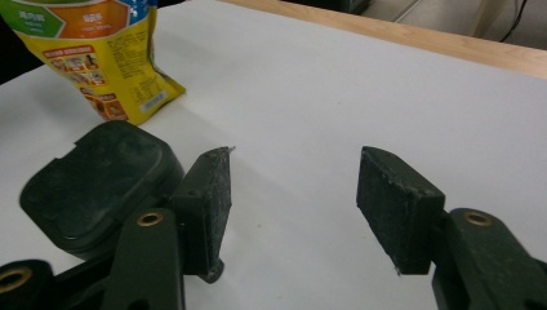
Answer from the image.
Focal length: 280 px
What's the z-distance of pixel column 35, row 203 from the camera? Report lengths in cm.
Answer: 15.4 cm.
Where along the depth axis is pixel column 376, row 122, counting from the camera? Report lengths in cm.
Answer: 26.4 cm.
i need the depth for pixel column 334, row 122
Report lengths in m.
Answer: 0.273 m.
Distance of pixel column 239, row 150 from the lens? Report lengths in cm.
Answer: 27.0 cm.
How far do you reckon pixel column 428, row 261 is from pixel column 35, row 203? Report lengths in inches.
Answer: 7.5 in.
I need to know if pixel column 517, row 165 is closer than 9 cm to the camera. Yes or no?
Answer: No.
